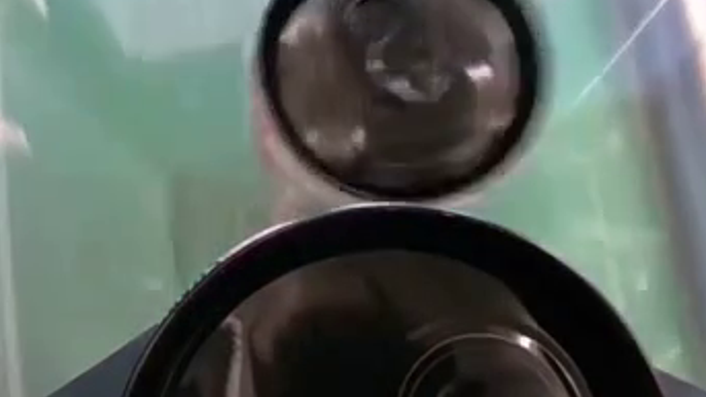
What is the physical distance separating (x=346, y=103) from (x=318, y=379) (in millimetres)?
64

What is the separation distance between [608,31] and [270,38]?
0.230 m

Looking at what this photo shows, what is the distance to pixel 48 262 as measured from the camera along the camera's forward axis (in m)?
0.262

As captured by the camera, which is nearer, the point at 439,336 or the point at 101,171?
the point at 439,336

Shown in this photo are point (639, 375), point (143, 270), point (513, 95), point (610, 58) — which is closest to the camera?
point (639, 375)

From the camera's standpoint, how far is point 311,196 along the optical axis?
0.414 feet

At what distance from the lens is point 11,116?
0.274m

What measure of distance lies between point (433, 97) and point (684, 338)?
21.2cm

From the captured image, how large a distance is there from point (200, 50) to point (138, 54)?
0.027m

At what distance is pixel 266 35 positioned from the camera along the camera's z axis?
0.407 ft

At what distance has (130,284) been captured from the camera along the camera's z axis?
26.4 centimetres

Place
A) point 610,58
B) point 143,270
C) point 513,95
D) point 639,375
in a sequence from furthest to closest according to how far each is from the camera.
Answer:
point 610,58, point 143,270, point 513,95, point 639,375

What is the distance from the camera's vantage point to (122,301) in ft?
0.861

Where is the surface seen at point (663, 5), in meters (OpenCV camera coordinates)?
(0.139, -0.086, 0.316)

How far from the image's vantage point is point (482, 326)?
0.245ft

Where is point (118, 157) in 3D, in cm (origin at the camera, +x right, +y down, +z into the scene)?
(-9.9, -1.7, 27.5)

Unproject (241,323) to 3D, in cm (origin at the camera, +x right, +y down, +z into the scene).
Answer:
(-1.3, 1.4, 7.3)

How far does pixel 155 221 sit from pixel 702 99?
0.797ft

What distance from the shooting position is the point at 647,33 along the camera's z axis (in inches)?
12.28

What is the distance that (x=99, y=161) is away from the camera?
0.274 m

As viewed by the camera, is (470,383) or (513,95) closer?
(470,383)

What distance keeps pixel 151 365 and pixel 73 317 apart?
0.695 ft

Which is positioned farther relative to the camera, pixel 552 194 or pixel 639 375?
pixel 552 194
